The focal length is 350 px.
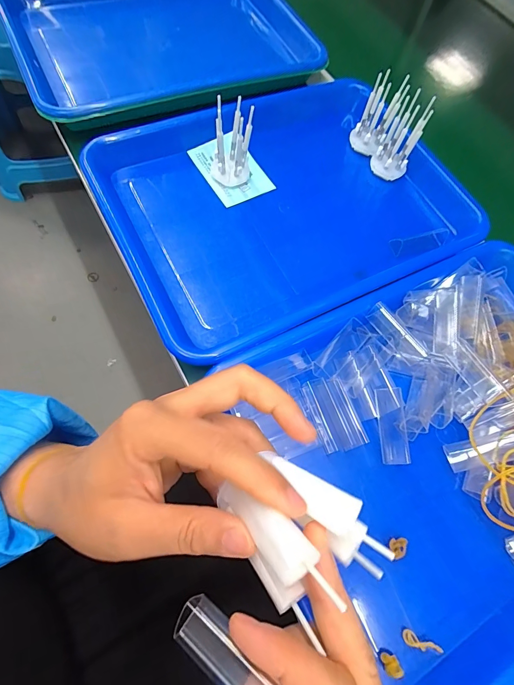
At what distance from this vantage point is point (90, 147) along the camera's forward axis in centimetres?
32.0

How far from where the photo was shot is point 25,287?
1167mm

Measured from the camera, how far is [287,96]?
1.255 ft

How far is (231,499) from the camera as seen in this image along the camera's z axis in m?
0.162

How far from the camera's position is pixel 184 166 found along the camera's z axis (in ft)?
1.198

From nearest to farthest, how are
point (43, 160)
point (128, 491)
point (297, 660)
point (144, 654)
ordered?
point (297, 660) < point (128, 491) < point (144, 654) < point (43, 160)

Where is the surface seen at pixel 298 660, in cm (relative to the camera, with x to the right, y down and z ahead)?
(1.5, 11.3, 12.4)

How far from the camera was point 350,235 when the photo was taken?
350 mm

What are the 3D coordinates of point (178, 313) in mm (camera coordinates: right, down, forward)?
(-65, -24, 289)

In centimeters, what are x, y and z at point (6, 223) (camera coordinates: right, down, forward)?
(-92.3, -43.7, 127.9)

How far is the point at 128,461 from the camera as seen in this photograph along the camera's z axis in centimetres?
15.3

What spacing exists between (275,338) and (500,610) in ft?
0.757

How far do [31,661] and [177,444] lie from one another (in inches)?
6.62

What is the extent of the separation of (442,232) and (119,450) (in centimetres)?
34.4

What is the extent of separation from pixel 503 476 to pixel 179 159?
0.398m

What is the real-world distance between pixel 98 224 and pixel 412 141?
1.152 m

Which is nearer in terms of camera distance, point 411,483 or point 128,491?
point 128,491

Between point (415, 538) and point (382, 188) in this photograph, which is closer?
point (415, 538)

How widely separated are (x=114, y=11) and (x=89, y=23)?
38mm

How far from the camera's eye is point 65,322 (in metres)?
1.100

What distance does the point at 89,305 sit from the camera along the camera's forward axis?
1.126 meters

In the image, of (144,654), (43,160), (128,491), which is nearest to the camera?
(128,491)

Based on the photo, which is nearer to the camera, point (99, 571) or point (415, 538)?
point (415, 538)
